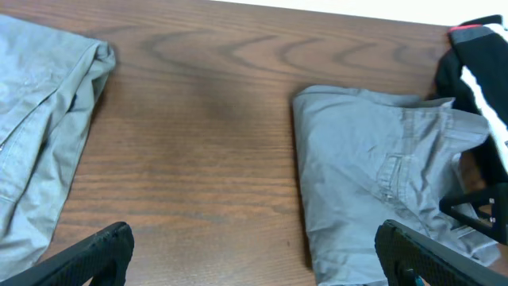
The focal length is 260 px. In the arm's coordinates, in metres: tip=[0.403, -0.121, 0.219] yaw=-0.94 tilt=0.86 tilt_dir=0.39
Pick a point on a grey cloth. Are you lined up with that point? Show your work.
Grey cloth: at (382, 141)
Spot straight below the gripper: (201, 240)
Offset right in the image ≈ 0.231 m
Offset up in the image ≈ 0.130 m
Image right, in the arm's axes = (cos(yaw), sin(yaw)) = (cos(-0.94), sin(-0.94)) = (0.590, -0.808)
Image up, in the arm's axes = (-sin(yaw), cos(yaw)) = (0.808, 0.590)
Move = offset right * image right + offset up * image up = 0.231 * (0.590, -0.808) + 0.130 * (0.808, 0.590) = (0.241, -0.110) m
Target = tip + move = (0.403, -0.121) + (0.241, -0.110) = (0.644, -0.231) m
Distance to move = sqrt(0.241^2 + (-0.110)^2) = 0.265 m
Lined up (within 0.02 m)? 0.265 >= 0.02, so no
